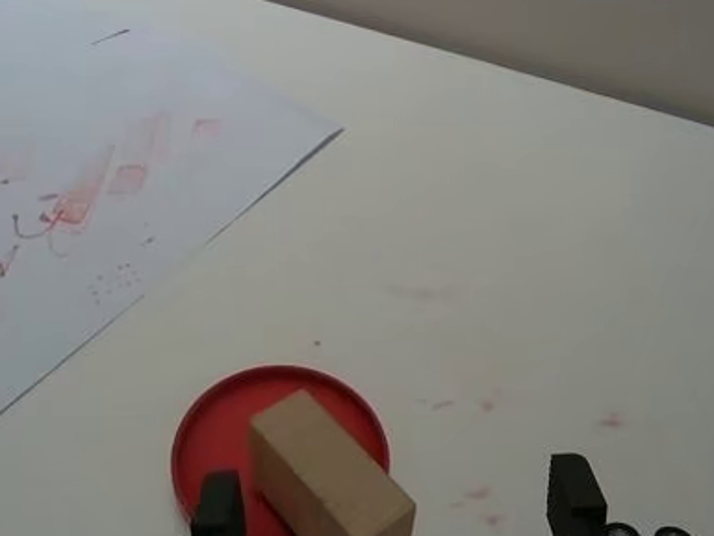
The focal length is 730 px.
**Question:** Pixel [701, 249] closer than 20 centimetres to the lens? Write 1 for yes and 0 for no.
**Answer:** 0

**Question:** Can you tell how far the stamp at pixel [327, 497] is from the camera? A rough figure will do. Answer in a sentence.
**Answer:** The stamp at pixel [327, 497] appears at a camera distance of 18 centimetres.

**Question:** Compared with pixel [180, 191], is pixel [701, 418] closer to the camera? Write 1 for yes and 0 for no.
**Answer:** 1

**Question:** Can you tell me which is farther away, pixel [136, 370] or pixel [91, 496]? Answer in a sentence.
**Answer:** Seen from the camera, of pixel [136, 370] and pixel [91, 496] the further one is pixel [136, 370].

